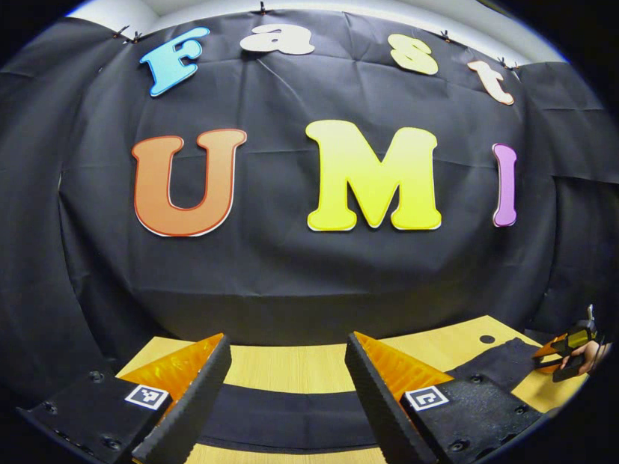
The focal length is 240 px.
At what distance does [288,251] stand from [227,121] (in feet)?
1.15

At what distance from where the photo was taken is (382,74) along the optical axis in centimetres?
49.6

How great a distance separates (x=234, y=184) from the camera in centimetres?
45.2

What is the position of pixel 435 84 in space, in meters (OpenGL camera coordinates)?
(0.393, 0.519, -0.524)

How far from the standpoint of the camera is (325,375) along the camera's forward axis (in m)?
0.48

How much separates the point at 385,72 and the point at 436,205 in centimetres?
43.8

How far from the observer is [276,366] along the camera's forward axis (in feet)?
1.61

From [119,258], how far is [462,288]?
0.88 m

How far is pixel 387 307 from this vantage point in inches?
20.34

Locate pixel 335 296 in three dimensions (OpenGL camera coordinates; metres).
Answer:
(0.057, -0.156, -0.492)

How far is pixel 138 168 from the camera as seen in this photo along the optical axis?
422 millimetres

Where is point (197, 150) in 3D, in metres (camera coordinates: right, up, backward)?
(-0.238, 0.205, -0.449)

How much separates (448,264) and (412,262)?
0.408 feet

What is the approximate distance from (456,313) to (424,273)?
23.0 centimetres

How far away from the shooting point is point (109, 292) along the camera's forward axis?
0.42m

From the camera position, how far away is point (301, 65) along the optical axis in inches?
18.10

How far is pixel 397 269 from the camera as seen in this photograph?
508 millimetres

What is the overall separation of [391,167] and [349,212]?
0.526 ft
